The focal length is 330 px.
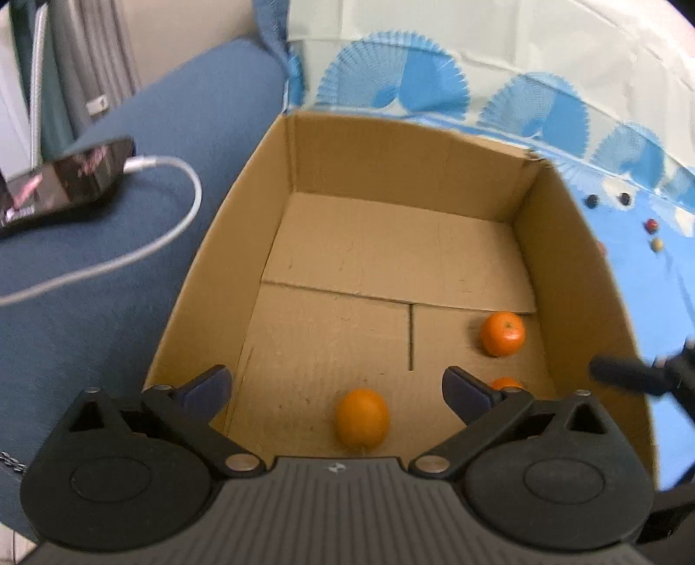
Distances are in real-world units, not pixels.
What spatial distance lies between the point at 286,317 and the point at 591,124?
713mm

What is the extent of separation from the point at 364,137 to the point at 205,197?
0.542ft

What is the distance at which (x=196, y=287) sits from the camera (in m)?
0.168

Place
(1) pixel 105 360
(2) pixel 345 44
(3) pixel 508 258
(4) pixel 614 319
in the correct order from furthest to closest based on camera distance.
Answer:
1. (2) pixel 345 44
2. (3) pixel 508 258
3. (4) pixel 614 319
4. (1) pixel 105 360

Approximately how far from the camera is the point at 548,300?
0.860ft

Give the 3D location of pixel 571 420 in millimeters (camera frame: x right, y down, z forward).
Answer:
(69, 38, 71)

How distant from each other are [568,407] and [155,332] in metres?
0.209

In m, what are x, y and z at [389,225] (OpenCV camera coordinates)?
(0.053, -0.069, 0.337)

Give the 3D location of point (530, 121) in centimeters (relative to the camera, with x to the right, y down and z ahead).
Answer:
(37.1, -32.9, 48.6)

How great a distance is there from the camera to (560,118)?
18.38 inches

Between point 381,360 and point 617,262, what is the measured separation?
1.380 ft

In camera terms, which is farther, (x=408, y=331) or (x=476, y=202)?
(x=476, y=202)

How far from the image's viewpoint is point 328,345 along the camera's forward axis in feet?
0.843

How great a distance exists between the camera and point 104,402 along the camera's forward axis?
74mm

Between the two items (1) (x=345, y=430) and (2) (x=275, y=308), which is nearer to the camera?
(1) (x=345, y=430)

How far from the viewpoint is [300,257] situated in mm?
304

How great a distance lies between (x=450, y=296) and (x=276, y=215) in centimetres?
18.6

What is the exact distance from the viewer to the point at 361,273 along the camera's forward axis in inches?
11.76

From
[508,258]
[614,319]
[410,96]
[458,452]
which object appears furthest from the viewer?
[410,96]

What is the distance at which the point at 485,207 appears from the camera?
33.9 cm

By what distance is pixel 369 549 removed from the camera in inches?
1.49

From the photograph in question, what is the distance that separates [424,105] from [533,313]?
16.63 inches

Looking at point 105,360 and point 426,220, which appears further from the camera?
point 426,220
